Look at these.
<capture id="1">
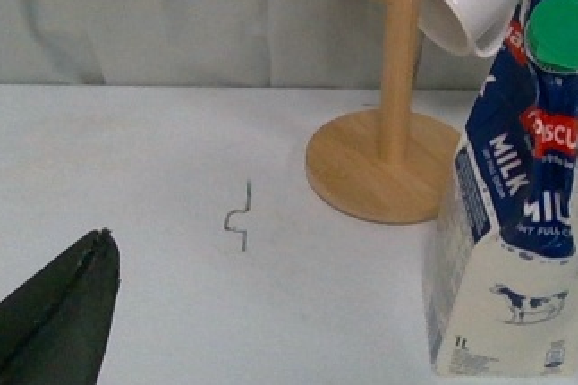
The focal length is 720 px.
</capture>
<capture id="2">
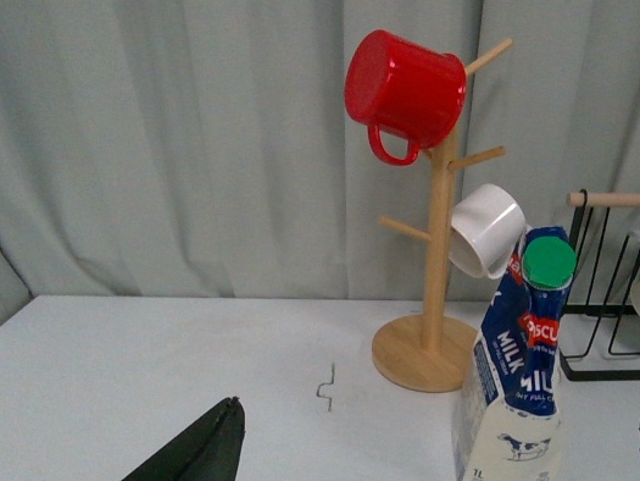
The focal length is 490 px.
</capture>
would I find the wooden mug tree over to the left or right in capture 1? right
